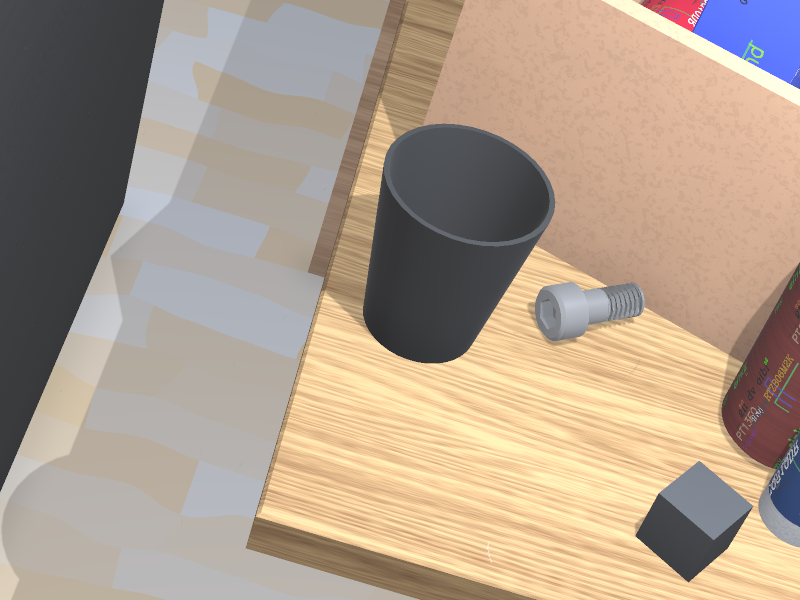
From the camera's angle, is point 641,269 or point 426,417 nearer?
point 426,417

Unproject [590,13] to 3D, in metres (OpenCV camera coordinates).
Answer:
(0.101, -0.151, 0.995)

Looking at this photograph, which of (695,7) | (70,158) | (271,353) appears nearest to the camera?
(695,7)

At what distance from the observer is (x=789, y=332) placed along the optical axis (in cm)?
96.5

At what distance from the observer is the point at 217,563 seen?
1.72 m

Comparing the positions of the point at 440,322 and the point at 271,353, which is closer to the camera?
the point at 440,322

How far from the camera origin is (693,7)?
1.18 m

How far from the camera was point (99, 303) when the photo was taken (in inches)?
75.30

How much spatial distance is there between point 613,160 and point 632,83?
2.04 inches

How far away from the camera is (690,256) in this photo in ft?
3.45

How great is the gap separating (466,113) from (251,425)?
2.730 feet

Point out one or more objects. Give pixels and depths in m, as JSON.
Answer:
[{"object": "bolt", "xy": [584, 307], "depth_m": 1.032}]

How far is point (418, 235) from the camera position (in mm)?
938

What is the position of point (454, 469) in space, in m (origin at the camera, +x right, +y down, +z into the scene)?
(0.028, 0.087, 0.964)

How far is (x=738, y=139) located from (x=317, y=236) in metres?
1.10

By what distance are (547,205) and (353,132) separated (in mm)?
927

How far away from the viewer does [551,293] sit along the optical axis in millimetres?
1033

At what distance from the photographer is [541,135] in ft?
3.46
